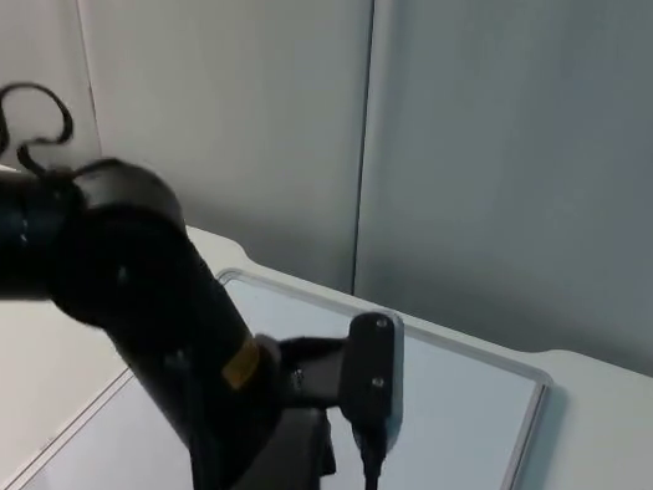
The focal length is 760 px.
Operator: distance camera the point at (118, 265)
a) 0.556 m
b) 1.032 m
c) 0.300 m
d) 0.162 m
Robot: c) 0.300 m
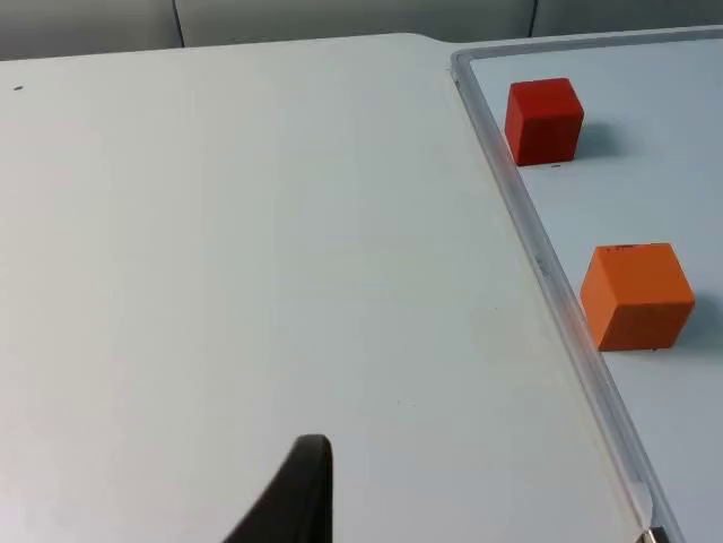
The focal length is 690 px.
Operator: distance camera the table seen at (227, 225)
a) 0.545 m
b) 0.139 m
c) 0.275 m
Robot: a) 0.545 m
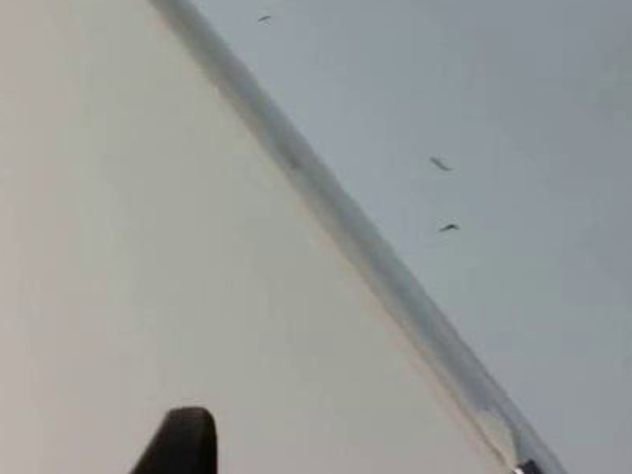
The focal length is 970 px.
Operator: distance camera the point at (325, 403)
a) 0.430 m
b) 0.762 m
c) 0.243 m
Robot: a) 0.430 m
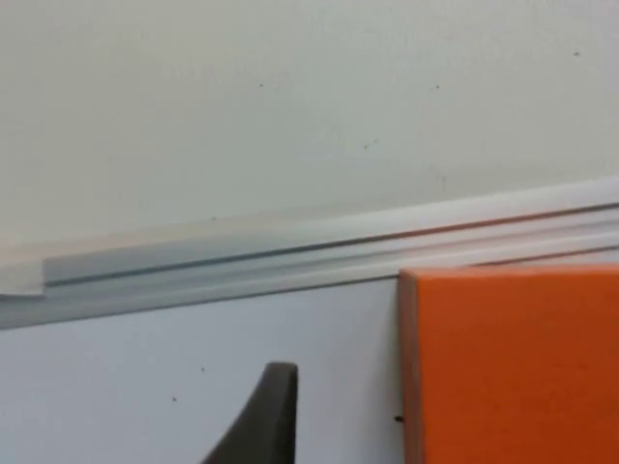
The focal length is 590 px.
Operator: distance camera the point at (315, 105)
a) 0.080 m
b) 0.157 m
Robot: b) 0.157 m
